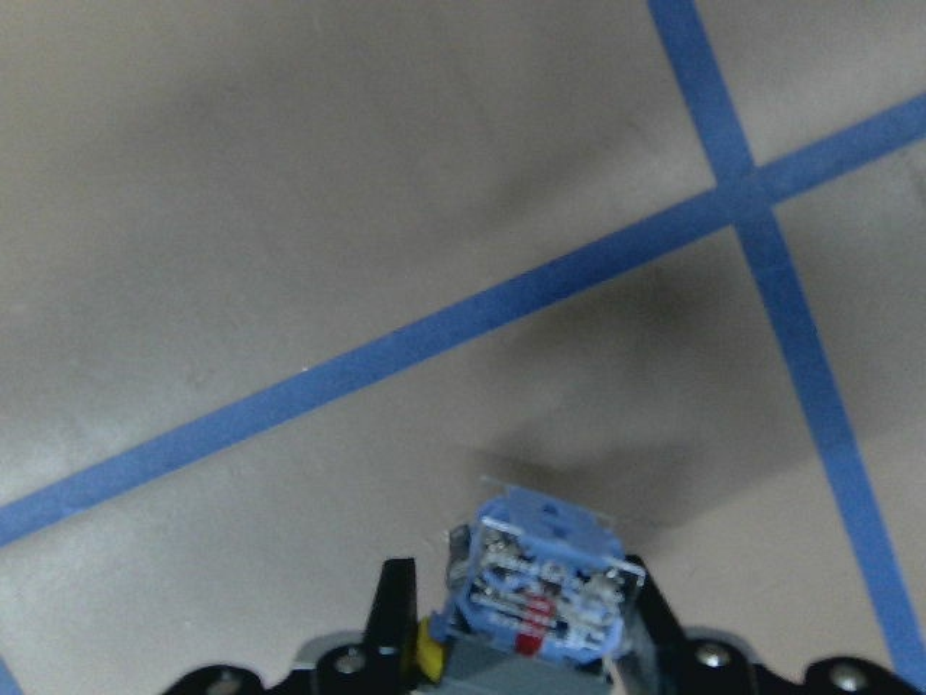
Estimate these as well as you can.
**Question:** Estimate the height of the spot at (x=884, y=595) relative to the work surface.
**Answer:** About 0 mm

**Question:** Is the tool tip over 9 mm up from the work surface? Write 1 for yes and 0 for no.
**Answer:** 1

